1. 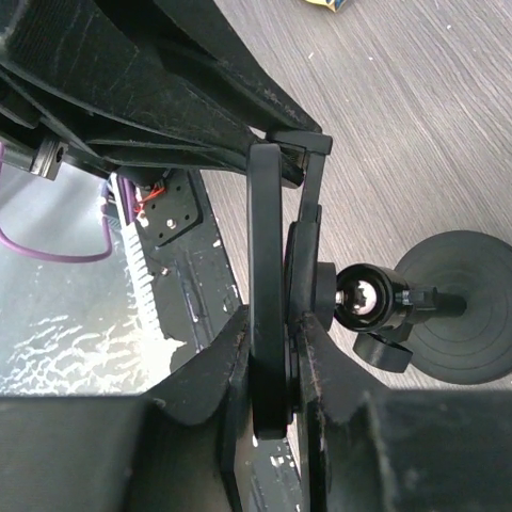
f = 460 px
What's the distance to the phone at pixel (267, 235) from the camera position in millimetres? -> 102 mm.
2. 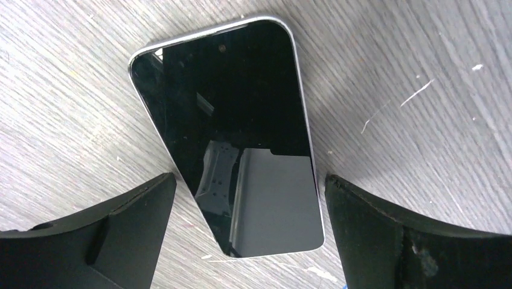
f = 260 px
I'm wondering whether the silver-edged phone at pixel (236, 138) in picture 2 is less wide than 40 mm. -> No
